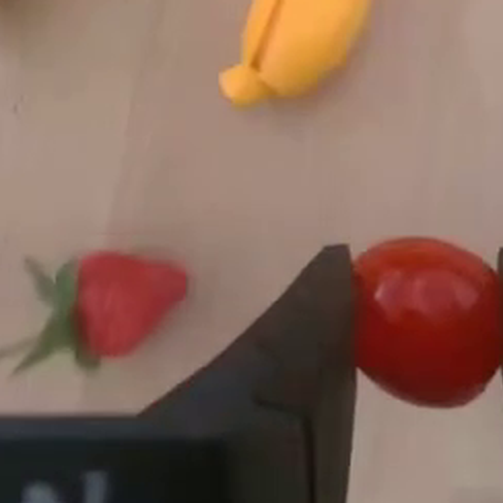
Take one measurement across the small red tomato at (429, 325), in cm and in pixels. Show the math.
True size: about 2.5 cm
Edge pixels: (429, 238), (429, 407)
Size in pixels = 407 - 238 = 169 px
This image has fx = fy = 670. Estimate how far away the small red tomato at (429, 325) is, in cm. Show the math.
Depth = focal length * true size / size in pixels = 670 * 2.5 / 169 = 9.9 cm
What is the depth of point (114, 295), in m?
0.186
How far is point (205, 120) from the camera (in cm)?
21.5
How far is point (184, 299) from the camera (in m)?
0.213
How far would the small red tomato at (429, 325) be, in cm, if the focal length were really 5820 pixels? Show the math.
Depth = focal length * true size / size in pixels = 5820 * 2.5 / 169 = 86.1 cm
